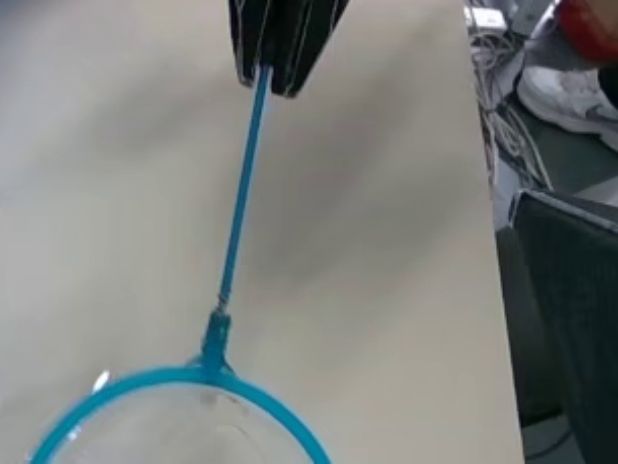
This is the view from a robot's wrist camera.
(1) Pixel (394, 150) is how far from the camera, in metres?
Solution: I'd say 0.319 metres.
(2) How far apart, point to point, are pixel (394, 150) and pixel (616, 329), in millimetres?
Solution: Close to 242 millimetres.
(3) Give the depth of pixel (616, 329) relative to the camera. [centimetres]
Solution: 8.0 centimetres or so.
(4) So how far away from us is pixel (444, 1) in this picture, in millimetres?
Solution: 402 millimetres from the camera.
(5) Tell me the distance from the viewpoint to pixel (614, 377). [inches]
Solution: Around 3.2 inches.
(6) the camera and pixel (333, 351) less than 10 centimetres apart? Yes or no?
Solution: no
